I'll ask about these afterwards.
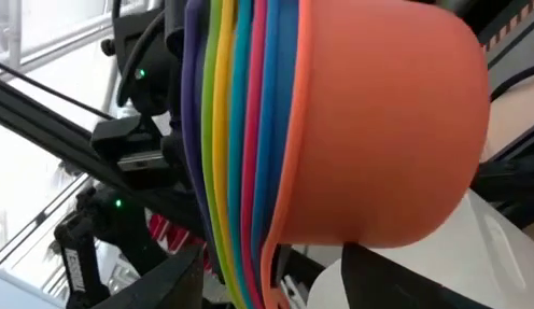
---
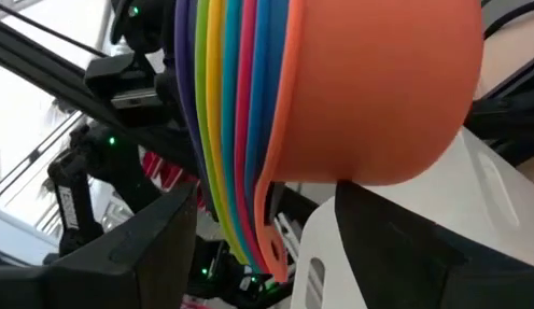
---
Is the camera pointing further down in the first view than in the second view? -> no
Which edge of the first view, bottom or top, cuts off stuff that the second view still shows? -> bottom
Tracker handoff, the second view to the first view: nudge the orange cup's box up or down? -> down
